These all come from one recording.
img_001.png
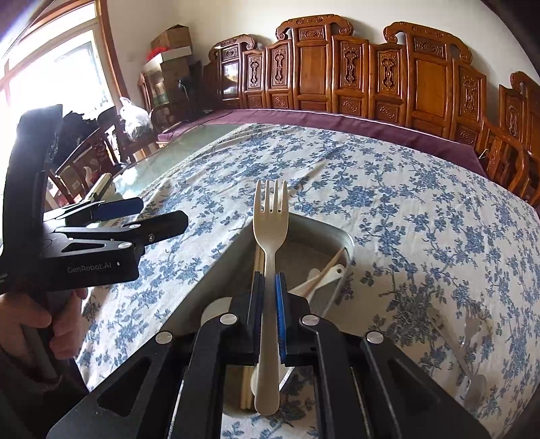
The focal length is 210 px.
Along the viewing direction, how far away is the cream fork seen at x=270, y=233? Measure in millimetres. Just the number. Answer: 143
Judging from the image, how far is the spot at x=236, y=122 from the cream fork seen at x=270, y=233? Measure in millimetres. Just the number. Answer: 1193
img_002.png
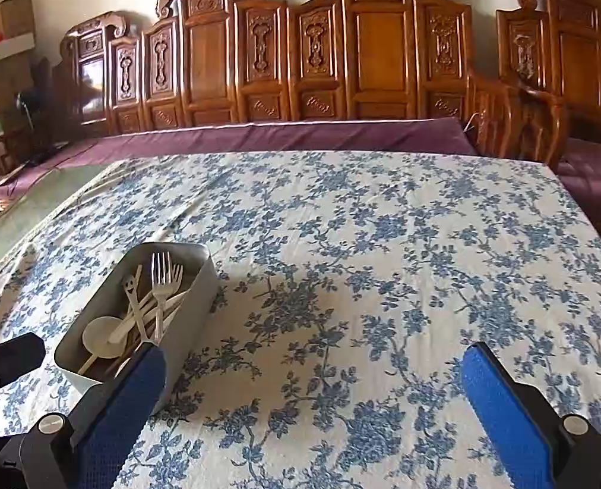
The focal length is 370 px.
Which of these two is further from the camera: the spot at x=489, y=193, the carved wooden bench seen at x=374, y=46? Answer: carved wooden bench seen at x=374, y=46
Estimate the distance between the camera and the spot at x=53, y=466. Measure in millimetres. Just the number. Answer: 53
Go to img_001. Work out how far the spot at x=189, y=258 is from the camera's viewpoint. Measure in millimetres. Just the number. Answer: 290
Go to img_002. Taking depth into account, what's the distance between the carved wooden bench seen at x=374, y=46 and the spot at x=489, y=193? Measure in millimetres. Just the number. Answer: 896
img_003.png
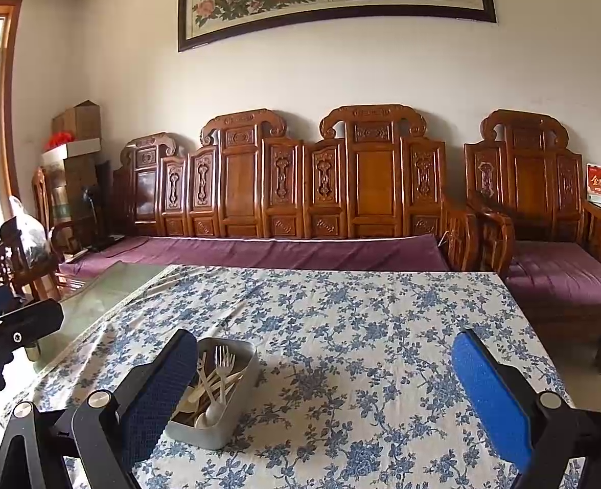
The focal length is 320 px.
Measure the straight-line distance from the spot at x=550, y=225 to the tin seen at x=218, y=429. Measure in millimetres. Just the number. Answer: 1621
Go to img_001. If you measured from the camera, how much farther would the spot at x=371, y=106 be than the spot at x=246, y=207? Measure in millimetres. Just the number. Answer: 545
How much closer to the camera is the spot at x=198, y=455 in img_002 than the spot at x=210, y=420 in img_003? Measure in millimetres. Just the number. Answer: 144
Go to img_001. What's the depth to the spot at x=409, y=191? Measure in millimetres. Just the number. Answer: 317
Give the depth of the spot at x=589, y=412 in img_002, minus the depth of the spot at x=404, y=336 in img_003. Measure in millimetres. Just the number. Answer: -354
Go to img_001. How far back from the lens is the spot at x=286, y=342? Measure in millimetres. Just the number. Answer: 70
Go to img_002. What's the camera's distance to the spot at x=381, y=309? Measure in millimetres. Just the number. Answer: 388
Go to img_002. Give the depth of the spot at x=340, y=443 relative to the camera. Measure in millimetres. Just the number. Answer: 268
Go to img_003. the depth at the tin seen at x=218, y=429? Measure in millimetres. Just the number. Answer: 369
